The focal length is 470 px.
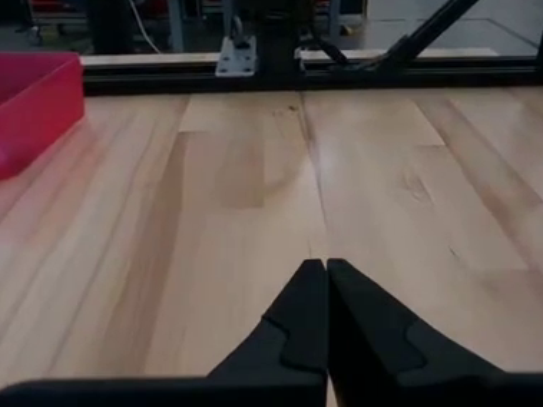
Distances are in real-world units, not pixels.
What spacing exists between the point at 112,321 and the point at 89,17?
1.515 m

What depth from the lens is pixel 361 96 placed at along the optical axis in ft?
1.907

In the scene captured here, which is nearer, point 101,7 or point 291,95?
point 291,95

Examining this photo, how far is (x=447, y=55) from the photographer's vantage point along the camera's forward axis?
0.661 meters

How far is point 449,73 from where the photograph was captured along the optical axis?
0.597 metres

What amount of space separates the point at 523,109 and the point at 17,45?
3.995 m

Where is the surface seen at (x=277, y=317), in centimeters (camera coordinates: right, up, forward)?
(0.1, -1.8, 7.4)

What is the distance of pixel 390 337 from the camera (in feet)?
0.221

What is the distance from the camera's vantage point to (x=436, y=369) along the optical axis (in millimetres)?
58

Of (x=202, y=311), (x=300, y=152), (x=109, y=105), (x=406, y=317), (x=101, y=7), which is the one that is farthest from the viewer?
(x=101, y=7)

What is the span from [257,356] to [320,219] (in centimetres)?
30.2

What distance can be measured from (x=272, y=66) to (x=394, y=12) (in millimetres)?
3795

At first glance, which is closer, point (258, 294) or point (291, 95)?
point (258, 294)

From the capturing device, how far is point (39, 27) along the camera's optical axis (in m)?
3.785

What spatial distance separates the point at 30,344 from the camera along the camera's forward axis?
0.267m

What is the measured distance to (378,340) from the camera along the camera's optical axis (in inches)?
2.64

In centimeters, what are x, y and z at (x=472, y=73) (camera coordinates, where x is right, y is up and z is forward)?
(26.4, 17.0, 59.8)

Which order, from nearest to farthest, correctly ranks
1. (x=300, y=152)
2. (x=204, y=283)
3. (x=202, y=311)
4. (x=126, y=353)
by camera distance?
(x=126, y=353), (x=202, y=311), (x=204, y=283), (x=300, y=152)

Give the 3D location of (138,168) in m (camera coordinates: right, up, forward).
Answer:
(-0.125, 0.033, 0.439)

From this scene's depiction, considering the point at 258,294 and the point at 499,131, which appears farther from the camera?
the point at 499,131

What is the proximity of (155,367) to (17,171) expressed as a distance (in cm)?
27.5

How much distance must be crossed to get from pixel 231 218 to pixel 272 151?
0.388ft

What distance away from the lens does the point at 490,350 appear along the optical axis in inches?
9.94
